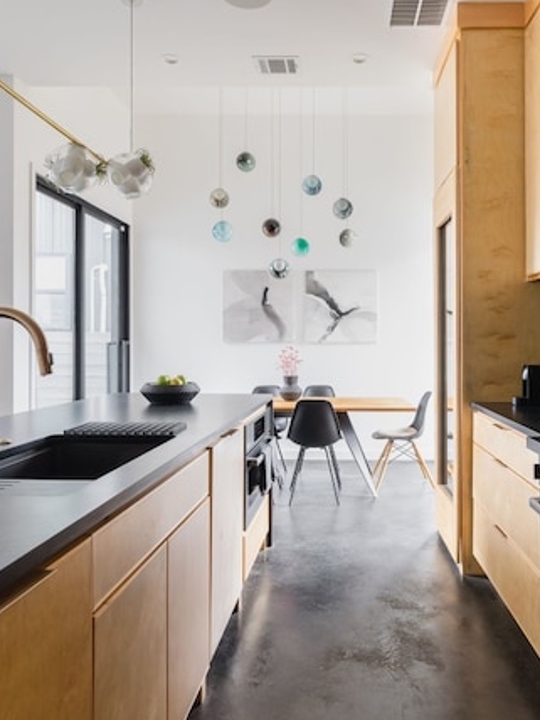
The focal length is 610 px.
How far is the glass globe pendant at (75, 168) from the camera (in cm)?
271.7
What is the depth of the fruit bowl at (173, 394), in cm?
285.2
